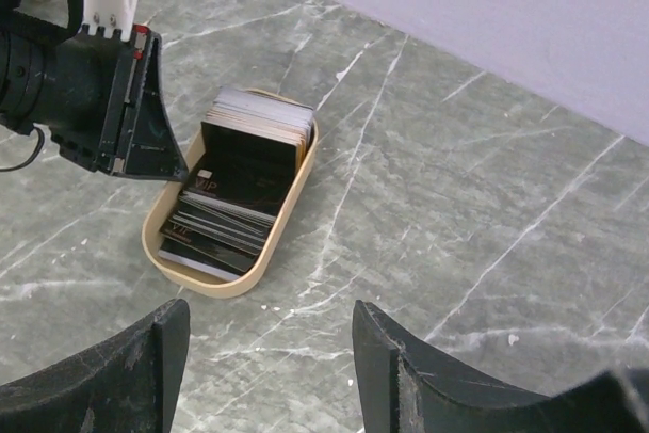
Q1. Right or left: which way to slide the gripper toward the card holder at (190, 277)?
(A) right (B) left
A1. B

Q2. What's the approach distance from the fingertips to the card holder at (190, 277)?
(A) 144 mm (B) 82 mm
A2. A

